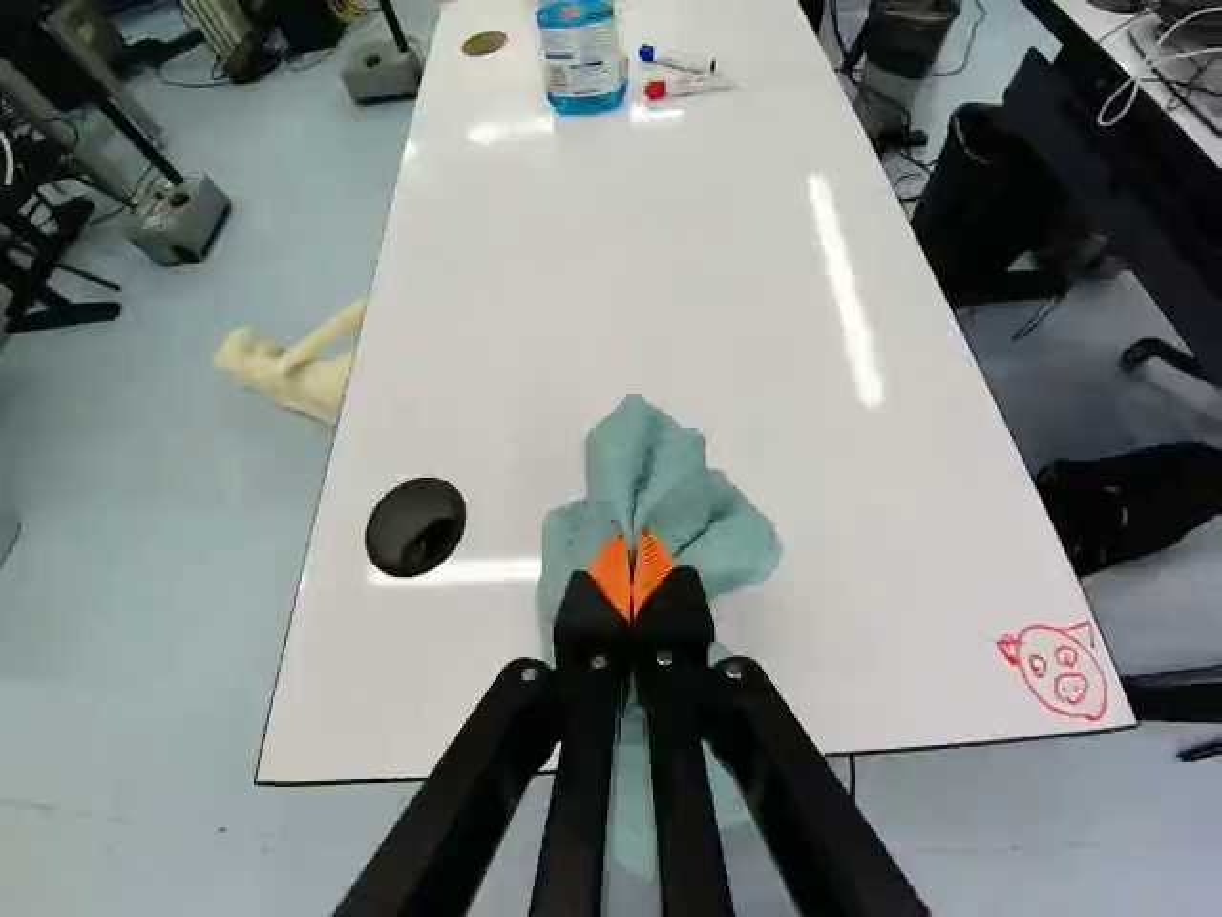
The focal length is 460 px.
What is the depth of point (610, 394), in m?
0.41
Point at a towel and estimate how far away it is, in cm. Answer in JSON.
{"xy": [659, 474], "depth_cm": 20.3}
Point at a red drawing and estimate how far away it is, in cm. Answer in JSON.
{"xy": [1064, 673], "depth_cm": 29.2}
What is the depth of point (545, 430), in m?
0.40
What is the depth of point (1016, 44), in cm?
188.5
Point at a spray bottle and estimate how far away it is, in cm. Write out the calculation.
Location: (583, 54)
Endpoints: (543, 60), (620, 49)
Span in pixels = sqrt((620 - 543)**2 + (60 - 49)**2) = 78 px
Physical span ~ 9.8 cm
Distance from the camera = focal length * physical span / span in pixels = 460 * 9.8 / 78 = 57.8 cm
